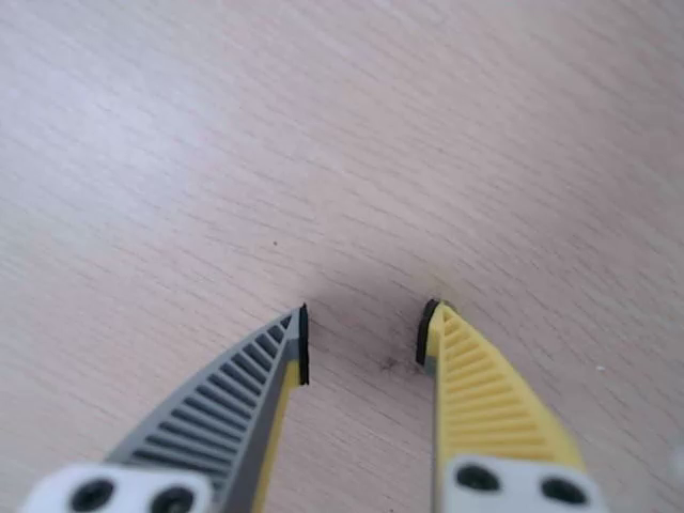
[INFO] viewer distance to point (174, 430): 8.3 centimeters
[INFO] nearest to cam (point (528, 70)|point (621, 414)): point (528, 70)
[INFO] distance from camera to point (467, 302): 12.1 centimeters
[INFO] point (574, 394) depth: 12.9 centimeters
[INFO] point (419, 65) range from camera: 10.3 centimeters
